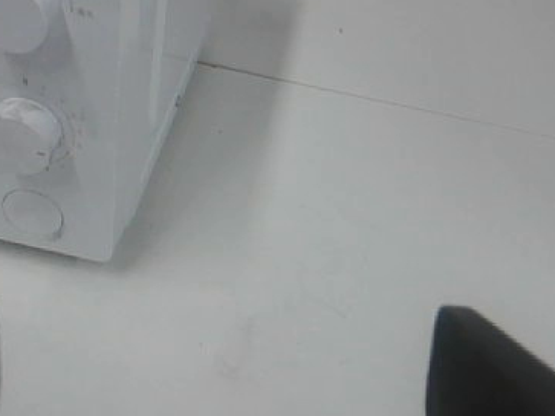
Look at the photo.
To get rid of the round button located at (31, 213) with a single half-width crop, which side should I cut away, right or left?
left

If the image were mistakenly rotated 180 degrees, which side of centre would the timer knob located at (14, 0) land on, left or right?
right

